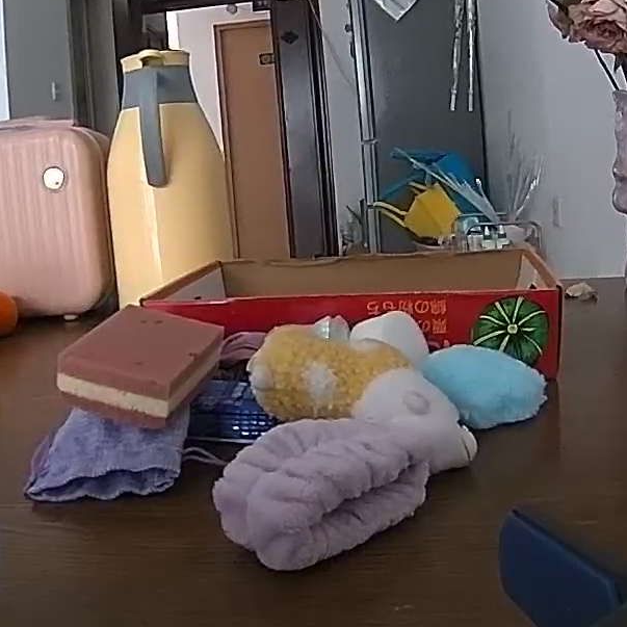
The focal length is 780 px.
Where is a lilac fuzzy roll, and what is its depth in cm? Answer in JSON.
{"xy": [303, 496], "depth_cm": 31.8}
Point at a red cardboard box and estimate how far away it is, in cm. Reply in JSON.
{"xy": [499, 298], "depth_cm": 55.0}
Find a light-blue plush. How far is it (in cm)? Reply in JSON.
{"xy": [494, 388], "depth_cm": 47.1}
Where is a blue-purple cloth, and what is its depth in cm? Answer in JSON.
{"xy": [95, 459], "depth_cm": 42.8}
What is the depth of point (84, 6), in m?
4.081
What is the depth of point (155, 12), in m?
4.986
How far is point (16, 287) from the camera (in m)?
0.936
